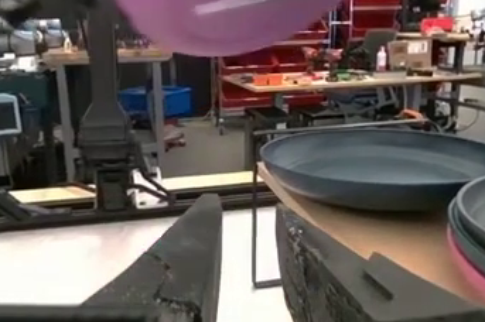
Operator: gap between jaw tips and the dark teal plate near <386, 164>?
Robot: 35 cm
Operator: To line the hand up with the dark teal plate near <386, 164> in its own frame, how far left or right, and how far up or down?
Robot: 16 cm to the right, 12 cm down
